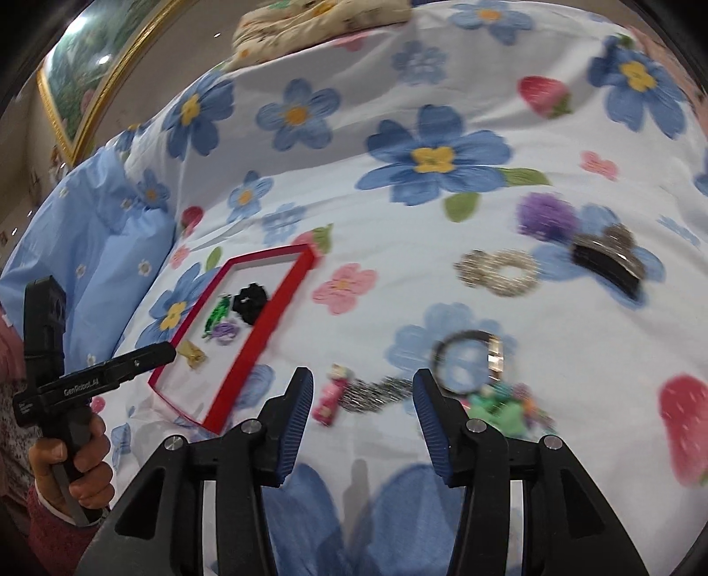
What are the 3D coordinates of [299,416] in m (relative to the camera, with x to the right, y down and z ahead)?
(-0.022, 0.042, 0.093)

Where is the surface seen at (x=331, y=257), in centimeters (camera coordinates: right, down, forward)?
(-4.1, -6.7, 38.7)

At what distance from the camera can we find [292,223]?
0.505m

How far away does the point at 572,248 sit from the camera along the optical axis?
0.705 feet

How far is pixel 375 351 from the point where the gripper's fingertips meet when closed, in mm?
126

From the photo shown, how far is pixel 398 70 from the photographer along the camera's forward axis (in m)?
0.386

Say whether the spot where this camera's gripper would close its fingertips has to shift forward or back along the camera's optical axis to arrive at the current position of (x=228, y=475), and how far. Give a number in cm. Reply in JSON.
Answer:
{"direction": "back", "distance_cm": 7.5}

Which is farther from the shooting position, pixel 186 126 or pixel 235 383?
pixel 186 126

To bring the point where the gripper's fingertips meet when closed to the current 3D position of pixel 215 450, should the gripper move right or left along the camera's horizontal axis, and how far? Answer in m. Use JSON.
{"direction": "left", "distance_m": 0.046}

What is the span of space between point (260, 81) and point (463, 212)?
50.5 cm

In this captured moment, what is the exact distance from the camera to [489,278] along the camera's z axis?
24.5 centimetres

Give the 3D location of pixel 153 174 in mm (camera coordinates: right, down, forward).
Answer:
(-633, -396, 587)

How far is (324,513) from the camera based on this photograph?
6.08 inches

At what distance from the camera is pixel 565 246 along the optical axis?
9.36 inches

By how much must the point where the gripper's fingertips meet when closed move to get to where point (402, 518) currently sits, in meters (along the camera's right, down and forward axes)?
(0.026, 0.103, 0.006)

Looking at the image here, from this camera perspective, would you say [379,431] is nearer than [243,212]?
Yes

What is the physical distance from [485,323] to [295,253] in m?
0.302

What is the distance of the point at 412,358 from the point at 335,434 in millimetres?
93

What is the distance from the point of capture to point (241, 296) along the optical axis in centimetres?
39.5

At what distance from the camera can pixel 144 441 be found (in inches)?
8.97

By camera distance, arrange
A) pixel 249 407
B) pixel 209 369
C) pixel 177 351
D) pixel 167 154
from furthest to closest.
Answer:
pixel 167 154 > pixel 177 351 > pixel 209 369 > pixel 249 407

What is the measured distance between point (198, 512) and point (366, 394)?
0.186 meters

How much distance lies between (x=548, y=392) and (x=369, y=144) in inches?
20.39

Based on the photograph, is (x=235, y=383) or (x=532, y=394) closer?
(x=532, y=394)

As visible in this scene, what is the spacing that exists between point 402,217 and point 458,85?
32.8 centimetres

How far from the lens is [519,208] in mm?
276

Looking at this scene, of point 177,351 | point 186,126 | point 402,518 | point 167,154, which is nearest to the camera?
point 402,518
